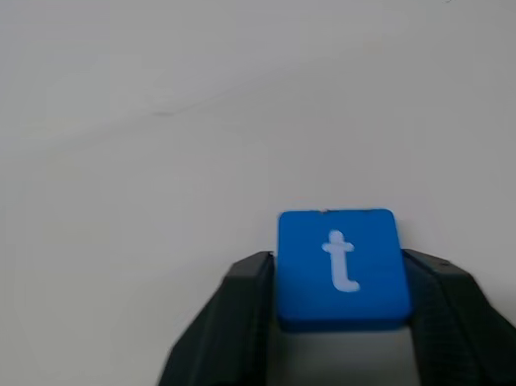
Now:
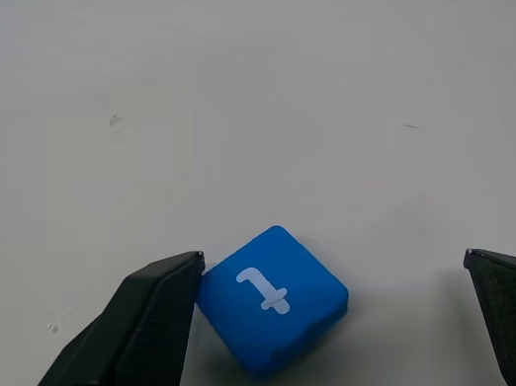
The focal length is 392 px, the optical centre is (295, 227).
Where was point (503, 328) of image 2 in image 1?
on the gripper
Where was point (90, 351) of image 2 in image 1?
on the gripper
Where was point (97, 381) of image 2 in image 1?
on the gripper
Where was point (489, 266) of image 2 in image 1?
on the gripper
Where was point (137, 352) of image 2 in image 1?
on the gripper
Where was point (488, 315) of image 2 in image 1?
on the gripper
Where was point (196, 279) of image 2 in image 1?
on the gripper
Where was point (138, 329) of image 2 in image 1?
on the gripper
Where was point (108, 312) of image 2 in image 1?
on the gripper
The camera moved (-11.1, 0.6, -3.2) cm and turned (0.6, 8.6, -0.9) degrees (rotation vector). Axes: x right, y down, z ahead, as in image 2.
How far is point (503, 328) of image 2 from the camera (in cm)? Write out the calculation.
Same point in image 1: it moves with the camera, so can't triangulate
Depth ≈ 8.4 cm
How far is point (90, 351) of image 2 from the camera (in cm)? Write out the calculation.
Same point in image 1: it moves with the camera, so can't triangulate
Depth ≈ 6.1 cm
